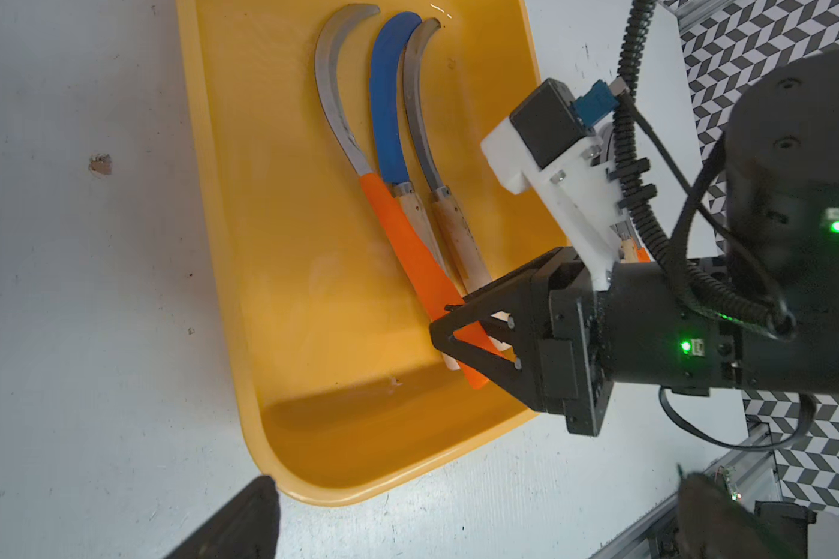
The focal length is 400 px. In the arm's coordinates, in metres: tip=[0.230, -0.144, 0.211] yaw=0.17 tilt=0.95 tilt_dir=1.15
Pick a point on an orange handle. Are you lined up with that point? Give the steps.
Orange handle: pixel (434, 287)
Where the gripper would land if it went straight down: (253, 413)
Offset right in the picture ≈ 0.093 m
Offset up in the picture ≈ 0.072 m
Picture right, in the arm's axes = (cos(yaw), sin(yaw)) = (cos(0.17), sin(0.17)) = (0.986, 0.169)
Picture up, in the arm's axes = (-sin(yaw), cos(yaw)) = (-0.169, 0.986)
Move = offset right · picture right + offset up · picture up = 0.093 · (0.986, 0.169) + 0.072 · (-0.169, 0.986) = (0.080, 0.087) m
New position = tip + move = (0.230, -0.144) + (0.080, 0.087) = (0.310, -0.057) m
Length of the move = √(0.080² + 0.087²) = 0.118 m
Lined up (within 0.02 m)? 0.118 ≥ 0.02, so no
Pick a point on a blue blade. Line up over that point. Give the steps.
Blue blade: pixel (394, 35)
Where the gripper would land if it went straight down: (253, 413)
Offset right in the picture ≈ 0.069 m
Offset up in the picture ≈ 0.268 m
Picture right, in the arm's axes = (cos(yaw), sin(yaw)) = (cos(0.17), sin(0.17)) = (0.986, 0.169)
Picture up, in the arm's axes = (-sin(yaw), cos(yaw)) = (-0.169, 0.986)
Move = offset right · picture right + offset up · picture up = 0.069 · (0.986, 0.169) + 0.268 · (-0.169, 0.986) = (0.023, 0.276) m
New position = tip + move = (0.230, -0.144) + (0.023, 0.276) = (0.253, 0.132) m
Length of the move = √(0.023² + 0.276²) = 0.277 m
Lined up before the move (within 0.02 m)? 0.277 ≥ 0.02, so no
